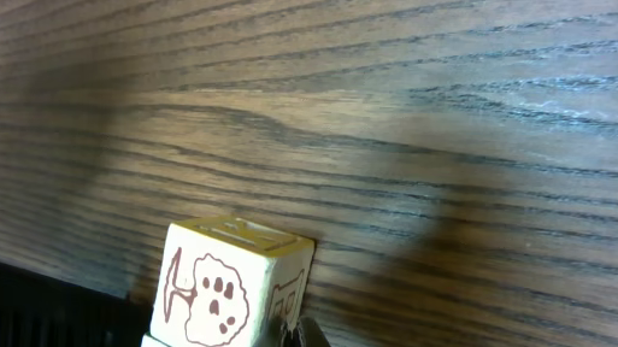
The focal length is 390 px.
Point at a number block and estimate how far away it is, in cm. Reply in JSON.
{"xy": [235, 262], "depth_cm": 9.0}
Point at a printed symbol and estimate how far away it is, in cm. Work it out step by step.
Pixel: (216, 299)
Opposite edges: (197, 342), (215, 258)
Span in the image = √((215 − 197)² + (342 − 258)²) = 86 px
Physical span ≈ 2.1 cm
Distance = focal length × physical span ÷ span in the image = 390 × 2.1 ÷ 86 = 9.5 cm
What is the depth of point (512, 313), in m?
0.094
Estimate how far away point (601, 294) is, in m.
0.087
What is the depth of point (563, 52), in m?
0.089
